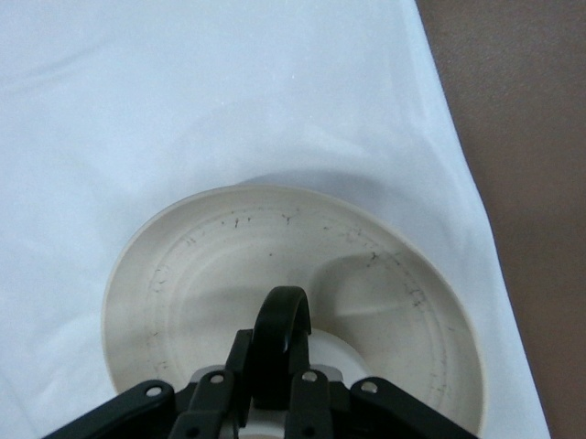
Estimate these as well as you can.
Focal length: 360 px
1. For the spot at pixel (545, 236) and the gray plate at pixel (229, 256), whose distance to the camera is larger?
the gray plate at pixel (229, 256)
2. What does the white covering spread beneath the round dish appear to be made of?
Cloth or fabric
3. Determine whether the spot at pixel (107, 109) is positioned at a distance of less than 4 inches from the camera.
no
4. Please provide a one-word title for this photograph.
Grasping
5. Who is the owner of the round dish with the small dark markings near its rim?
The owner of the dish cannot be determined from the photograph.
